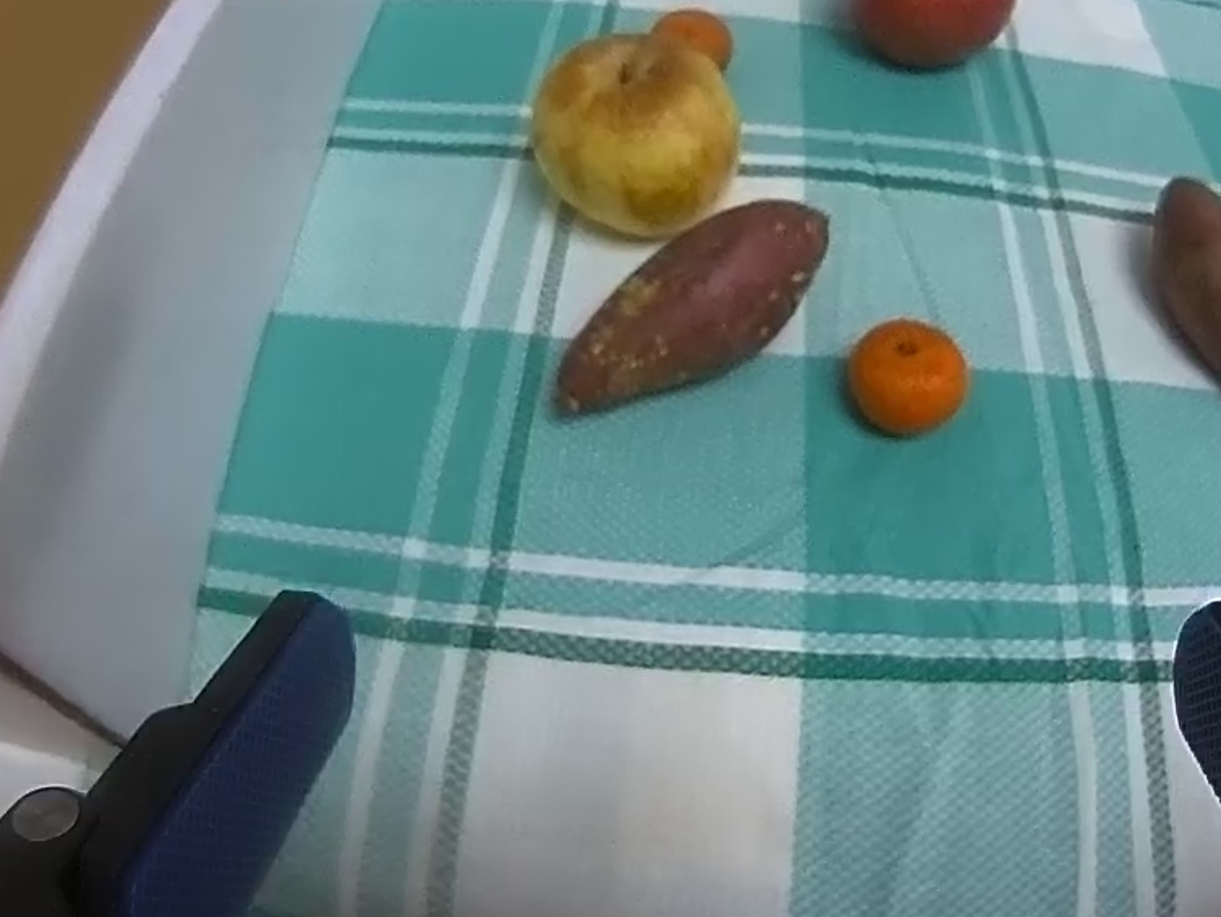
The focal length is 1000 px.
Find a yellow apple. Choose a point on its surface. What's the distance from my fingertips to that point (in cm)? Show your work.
Where the fingertips would meet: at (756, 577), depth ≈ 13.1 cm
Yellow apple: at (630, 125), depth ≈ 29.0 cm
Forward = object depth - fingertip depth = 29.0 - 13.1 = 15.9 cm
Right of the fingertips ≈ -3.7 cm
Down from the fingertips ≈ -9.1 cm
Total distance = sqrt(forward^2 + right^2 + down^2) = sqrt(15.9^2 + (-3.7)^2 + (-9.1)^2) = 18.7 cm
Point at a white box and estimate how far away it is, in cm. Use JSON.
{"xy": [55, 535], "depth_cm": 15.8}
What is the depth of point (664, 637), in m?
0.238
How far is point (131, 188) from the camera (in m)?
0.191
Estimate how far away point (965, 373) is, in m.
0.277
